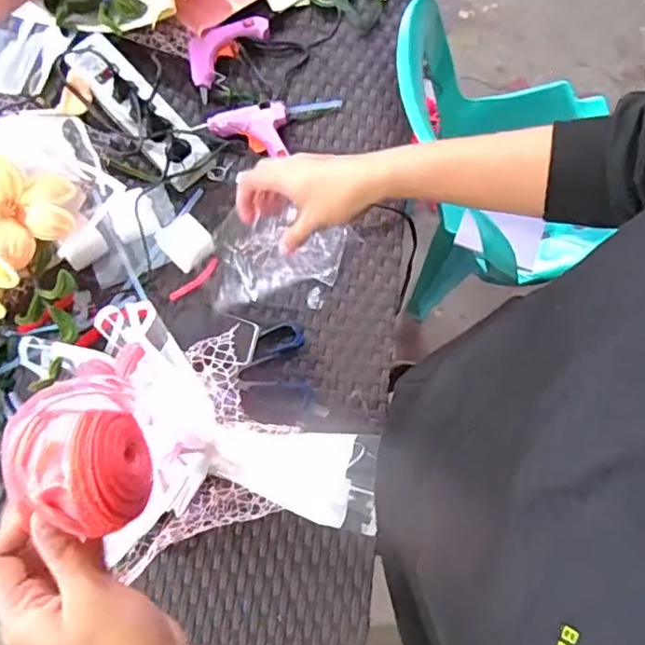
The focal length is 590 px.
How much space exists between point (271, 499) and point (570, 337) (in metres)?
0.465

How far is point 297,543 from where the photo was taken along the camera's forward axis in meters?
0.687

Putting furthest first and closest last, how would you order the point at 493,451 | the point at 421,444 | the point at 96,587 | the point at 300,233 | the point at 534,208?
1. the point at 300,233
2. the point at 534,208
3. the point at 421,444
4. the point at 96,587
5. the point at 493,451

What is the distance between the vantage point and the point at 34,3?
0.808m

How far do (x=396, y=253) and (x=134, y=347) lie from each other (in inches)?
13.04

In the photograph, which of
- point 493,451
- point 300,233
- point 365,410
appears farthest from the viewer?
point 365,410

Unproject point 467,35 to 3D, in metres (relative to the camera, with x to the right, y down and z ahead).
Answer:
(0.400, -0.791, 1.630)

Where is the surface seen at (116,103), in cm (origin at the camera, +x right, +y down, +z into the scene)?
(-26.5, -28.1, 76.5)

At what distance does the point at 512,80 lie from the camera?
1.625 m

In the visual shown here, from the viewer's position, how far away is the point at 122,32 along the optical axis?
0.790m

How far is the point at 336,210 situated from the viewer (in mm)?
480

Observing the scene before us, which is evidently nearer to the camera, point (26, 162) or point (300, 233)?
point (300, 233)

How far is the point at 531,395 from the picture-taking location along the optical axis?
255mm

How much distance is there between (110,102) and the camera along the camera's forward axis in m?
0.767

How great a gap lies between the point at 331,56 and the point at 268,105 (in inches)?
4.75

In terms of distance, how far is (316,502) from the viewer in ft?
2.099

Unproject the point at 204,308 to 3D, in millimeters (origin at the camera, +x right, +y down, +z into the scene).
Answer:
(-143, -16, 723)

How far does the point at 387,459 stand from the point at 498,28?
5.173 feet

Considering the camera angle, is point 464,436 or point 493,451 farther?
point 464,436

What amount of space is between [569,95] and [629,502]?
1.090 meters

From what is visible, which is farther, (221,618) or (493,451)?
(221,618)

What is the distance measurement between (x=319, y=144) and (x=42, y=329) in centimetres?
42.4

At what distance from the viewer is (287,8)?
81.5cm
